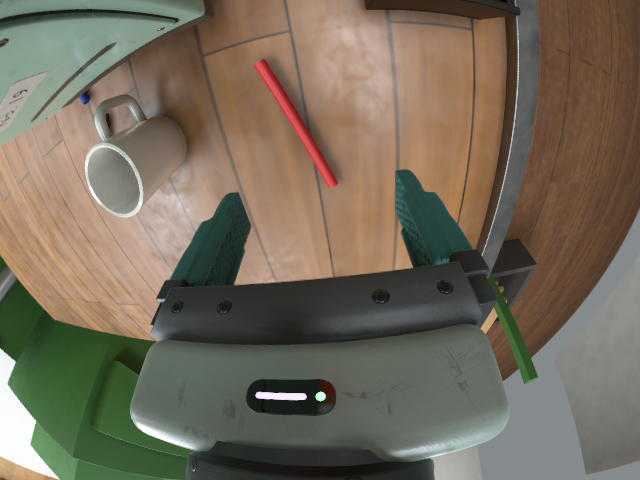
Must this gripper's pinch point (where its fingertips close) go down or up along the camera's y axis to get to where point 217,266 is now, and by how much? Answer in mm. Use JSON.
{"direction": "down", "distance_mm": 38}

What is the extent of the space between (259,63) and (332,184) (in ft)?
0.474

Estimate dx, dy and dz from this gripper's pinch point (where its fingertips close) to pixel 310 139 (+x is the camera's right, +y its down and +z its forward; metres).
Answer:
(-0.008, -0.073, 0.079)

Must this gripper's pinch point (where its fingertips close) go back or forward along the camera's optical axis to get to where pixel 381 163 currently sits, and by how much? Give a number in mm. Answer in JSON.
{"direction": "forward", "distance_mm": 104}

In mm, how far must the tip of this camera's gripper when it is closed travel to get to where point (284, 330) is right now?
105

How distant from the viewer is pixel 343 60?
188 mm

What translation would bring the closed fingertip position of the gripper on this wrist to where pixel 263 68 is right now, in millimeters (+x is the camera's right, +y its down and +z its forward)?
(-49, -129, 32)

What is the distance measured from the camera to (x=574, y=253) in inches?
57.56

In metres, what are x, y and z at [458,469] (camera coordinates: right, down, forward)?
(2.372, 3.930, 2.486)

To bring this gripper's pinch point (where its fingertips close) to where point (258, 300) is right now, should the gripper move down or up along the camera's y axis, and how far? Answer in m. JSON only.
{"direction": "down", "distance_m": 0.042}

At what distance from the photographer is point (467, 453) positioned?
266.7 cm

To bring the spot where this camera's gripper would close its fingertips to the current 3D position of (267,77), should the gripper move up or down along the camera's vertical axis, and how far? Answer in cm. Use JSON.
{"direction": "up", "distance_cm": 12.2}

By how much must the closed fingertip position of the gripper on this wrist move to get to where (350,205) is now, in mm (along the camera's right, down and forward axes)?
(37, -16, 140)

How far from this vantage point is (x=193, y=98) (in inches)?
8.11

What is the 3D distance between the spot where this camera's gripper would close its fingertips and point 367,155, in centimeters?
12.9

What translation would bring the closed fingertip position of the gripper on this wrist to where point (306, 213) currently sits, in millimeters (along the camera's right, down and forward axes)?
(-15, -7, 148)

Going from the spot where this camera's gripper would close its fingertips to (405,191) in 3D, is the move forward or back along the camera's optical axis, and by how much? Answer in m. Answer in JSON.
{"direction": "back", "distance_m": 0.030}

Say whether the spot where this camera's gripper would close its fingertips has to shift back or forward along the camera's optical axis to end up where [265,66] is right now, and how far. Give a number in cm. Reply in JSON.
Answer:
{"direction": "forward", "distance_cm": 3.2}
